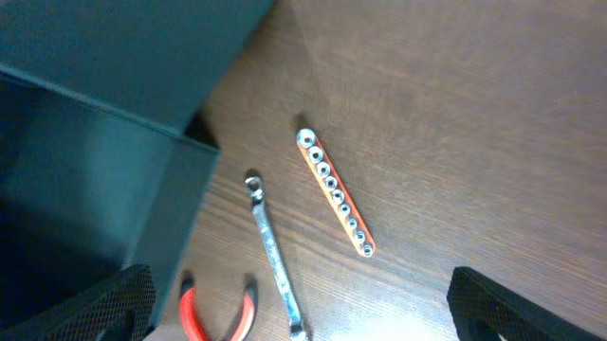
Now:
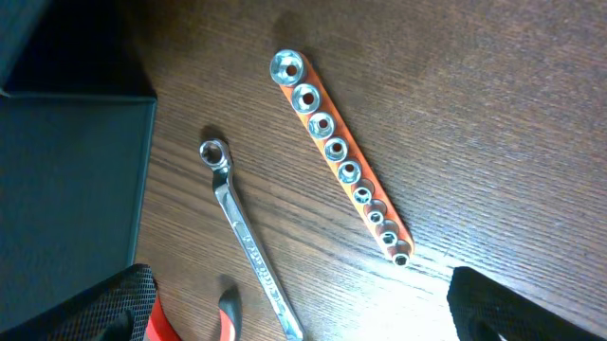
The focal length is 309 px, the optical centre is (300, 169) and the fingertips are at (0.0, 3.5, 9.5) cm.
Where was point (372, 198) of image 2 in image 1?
[350, 212]
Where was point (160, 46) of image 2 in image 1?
[227, 121]
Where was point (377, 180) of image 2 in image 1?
[353, 203]
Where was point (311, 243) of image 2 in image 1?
[310, 248]
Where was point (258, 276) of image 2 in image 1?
[273, 270]
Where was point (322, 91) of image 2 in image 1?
[324, 152]
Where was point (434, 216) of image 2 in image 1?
[387, 230]
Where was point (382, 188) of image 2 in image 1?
[356, 208]
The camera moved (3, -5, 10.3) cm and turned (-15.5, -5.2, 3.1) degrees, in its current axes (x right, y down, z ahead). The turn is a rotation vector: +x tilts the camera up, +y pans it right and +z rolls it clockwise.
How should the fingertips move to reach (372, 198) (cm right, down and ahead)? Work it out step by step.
Same point in image 1: (350, 212)
Lens distortion: small
With the camera's turn undone = (350, 212) rotated by (15.5, 5.2, -3.1) degrees = (379, 124)
Shift in y = 124 - 198 = -74 px
Pixels from centre = 124 - 169 = -45 px
Depth = (focal length * move down - pixels from centre * move ahead) / shift = (309 * (-5) - (-45) * 10.3) / (-74) = (-1545 - (-463.5)) / (-74) = -1081.5 / (-74) = 14.6 cm
Right of the camera = (x - centre x) * depth / focal length = (372 - 300) * 14.6 / 309 = 3.4 cm
Down from the camera = (y - centre y) * depth / focal length = (198 - 169) * 14.6 / 309 = 1.4 cm
Offset = (right, down, depth) - fingertips = (3.4, 1.4, 14.6) - (0.0, 3.5, 9.5) = (3.4, -2.1, 5.1) cm
Would the fingertips close on that exact spot? no
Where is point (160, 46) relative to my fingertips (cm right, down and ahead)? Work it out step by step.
Same point in image 1: (227, 121)
Lens distortion: small
With the camera's turn undone = (227, 121) rotated by (15.5, 5.2, -3.1) degrees = (247, 35)
Shift in x = 247 - 160 = 87 px
Pixels from centre = 247 - 300 = -53 px
Depth = (focal length * move right - pixels from centre * move ahead) / shift = (309 * 3 - (-53) * 10.3) / 87 = (927 - (-545.9)) / 87 = 1472.9 / 87 = 16.9 cm
Right of the camera = (x - centre x) * depth / focal length = (160 - 300) * 16.9 / 309 = -7.7 cm
Down from the camera = (y - centre y) * depth / focal length = (46 - 169) * 16.9 / 309 = -6.7 cm
Offset = (right, down, depth) - fingertips = (-7.7, -6.7, 16.9) - (0.0, 3.5, 9.5) = (-7.7, -10.2, 7.4) cm
Would the fingertips close on that exact spot? no
